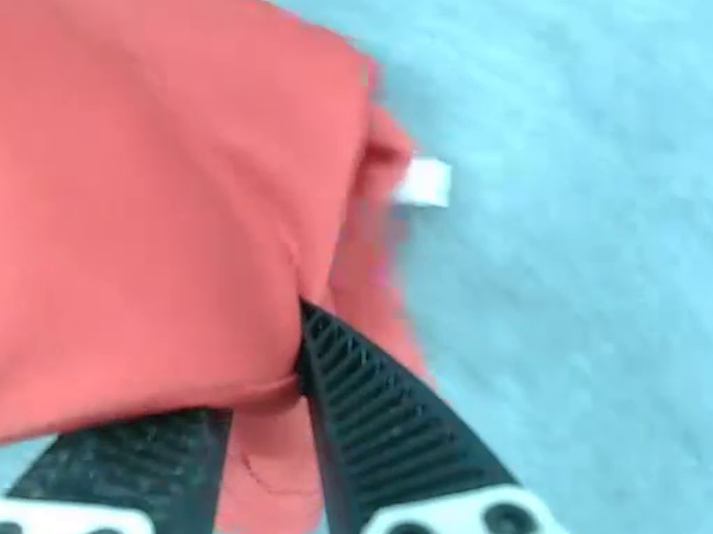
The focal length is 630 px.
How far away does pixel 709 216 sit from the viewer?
24.6 cm

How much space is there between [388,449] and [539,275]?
149 mm

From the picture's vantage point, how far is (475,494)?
0.279ft

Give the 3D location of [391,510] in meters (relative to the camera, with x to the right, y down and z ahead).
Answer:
(0.004, 0.030, 0.080)

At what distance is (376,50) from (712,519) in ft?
0.704

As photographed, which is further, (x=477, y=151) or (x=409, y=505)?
(x=477, y=151)

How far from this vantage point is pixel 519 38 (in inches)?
8.75

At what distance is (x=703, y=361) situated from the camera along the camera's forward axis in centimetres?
24.8

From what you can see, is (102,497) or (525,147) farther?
(525,147)

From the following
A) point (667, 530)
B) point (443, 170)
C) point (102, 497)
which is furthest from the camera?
point (667, 530)

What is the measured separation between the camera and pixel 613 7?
0.230 metres

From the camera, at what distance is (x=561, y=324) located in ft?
0.763

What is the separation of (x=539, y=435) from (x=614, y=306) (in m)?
0.054

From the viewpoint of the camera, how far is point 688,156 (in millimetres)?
242

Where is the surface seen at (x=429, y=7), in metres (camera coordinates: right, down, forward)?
(0.025, -0.089, 0.214)

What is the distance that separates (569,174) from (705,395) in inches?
3.89

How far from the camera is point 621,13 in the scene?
231 mm
